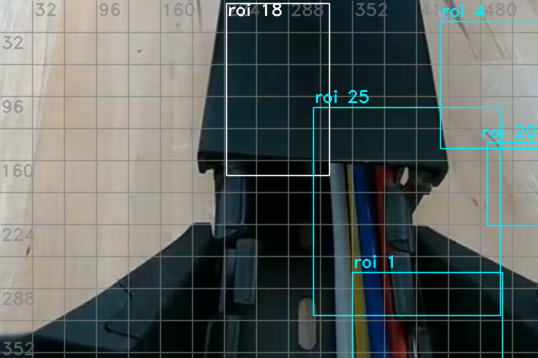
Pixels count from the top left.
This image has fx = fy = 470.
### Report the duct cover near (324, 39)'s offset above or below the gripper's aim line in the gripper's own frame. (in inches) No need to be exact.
up by 2 inches

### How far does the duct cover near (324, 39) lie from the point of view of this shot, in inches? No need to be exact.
4 inches

